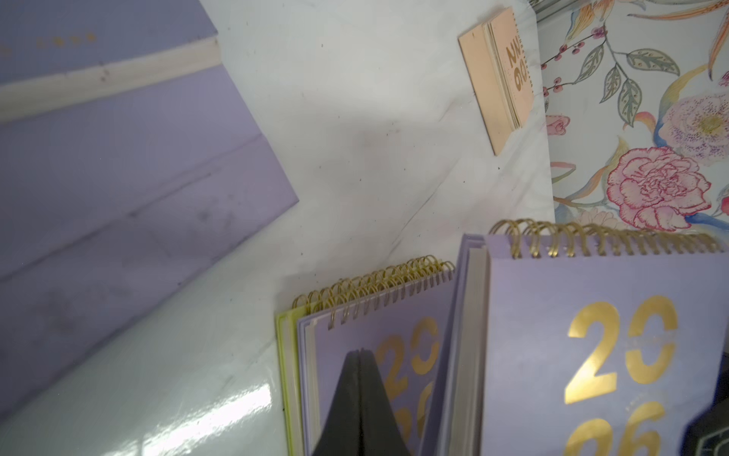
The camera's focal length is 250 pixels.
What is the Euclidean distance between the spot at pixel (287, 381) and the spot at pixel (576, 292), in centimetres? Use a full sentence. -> Going straight from the spot at pixel (287, 381) to the spot at pixel (576, 292) covers 13.9 cm.
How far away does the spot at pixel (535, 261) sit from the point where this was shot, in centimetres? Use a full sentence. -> The range from the camera to the spot at pixel (535, 261) is 9.7 cm.
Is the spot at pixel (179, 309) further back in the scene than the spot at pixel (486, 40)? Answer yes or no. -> No
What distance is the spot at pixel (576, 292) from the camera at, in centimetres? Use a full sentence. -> By my estimate, the spot at pixel (576, 292) is 10.1 cm from the camera.
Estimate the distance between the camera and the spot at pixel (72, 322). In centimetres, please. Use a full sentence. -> The distance between the camera and the spot at pixel (72, 322) comes out to 8.9 cm.
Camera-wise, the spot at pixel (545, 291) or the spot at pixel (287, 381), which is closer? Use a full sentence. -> Between the spot at pixel (287, 381) and the spot at pixel (545, 291), the nearer to the camera turns out to be the spot at pixel (545, 291).
